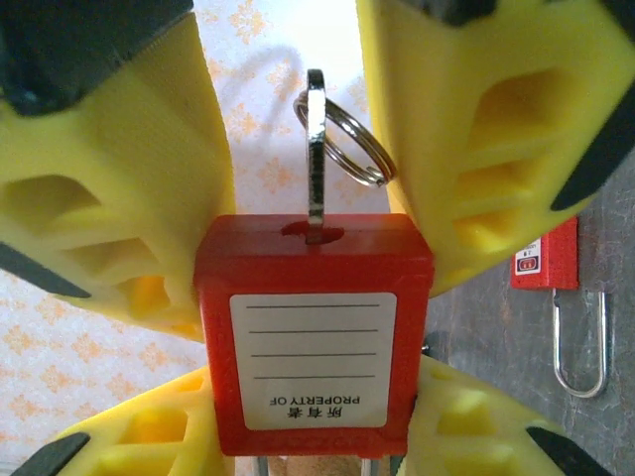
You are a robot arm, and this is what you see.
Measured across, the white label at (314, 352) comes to 26 millimetres.
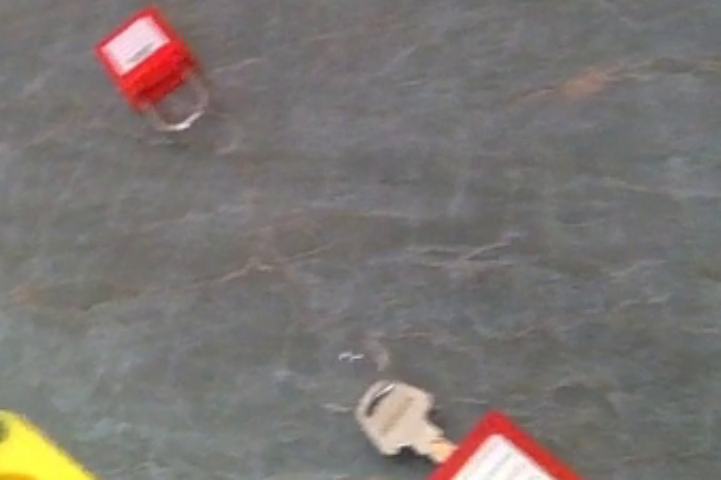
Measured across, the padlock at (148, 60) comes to 39 millimetres.
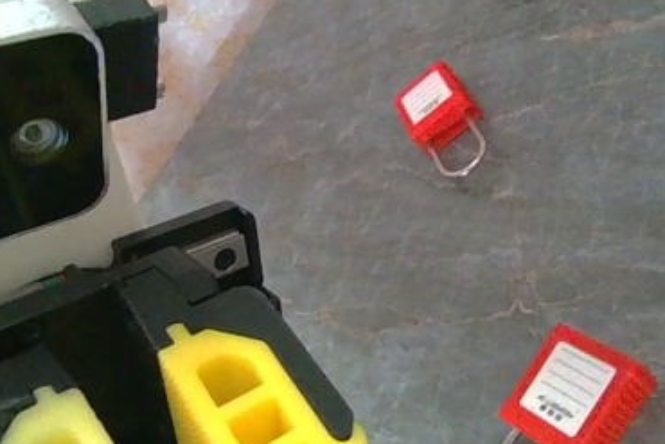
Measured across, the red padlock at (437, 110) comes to 39 millimetres.
